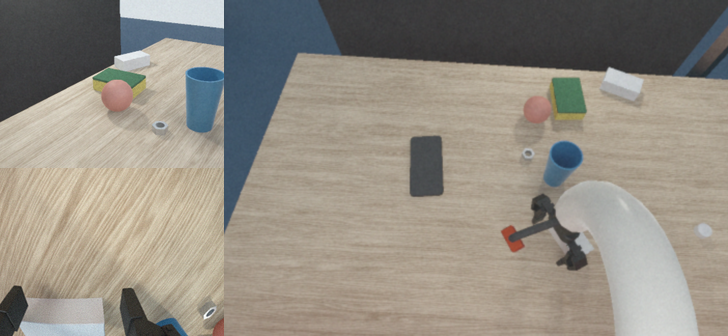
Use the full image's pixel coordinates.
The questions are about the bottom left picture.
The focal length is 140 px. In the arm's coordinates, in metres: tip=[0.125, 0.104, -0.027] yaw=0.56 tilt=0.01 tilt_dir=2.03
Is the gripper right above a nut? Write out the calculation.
Nut: pixel (207, 308)
Where the gripper would land: (73, 282)
Gap right in the picture ≈ 0.186 m
Gap up in the picture ≈ -0.060 m
Picture right, in the arm's axes = (cos(yaw), sin(yaw)) = (cos(0.56), sin(0.56)) = (0.847, 0.531)
Picture up, in the arm's axes = (-sin(yaw), cos(yaw)) = (-0.531, 0.847)
Move = gap right × picture right + gap up × picture up = 0.186 × (0.847, 0.531) + (-0.060) × (-0.531, 0.847) = (0.189, 0.048) m
New position = tip + move = (0.125, 0.104) + (0.189, 0.048) = (0.314, 0.152) m
Distance to move = √(0.189² + 0.048²) = 0.195 m
Lined up (within 0.02 m)? 0.195 ≥ 0.02, so no
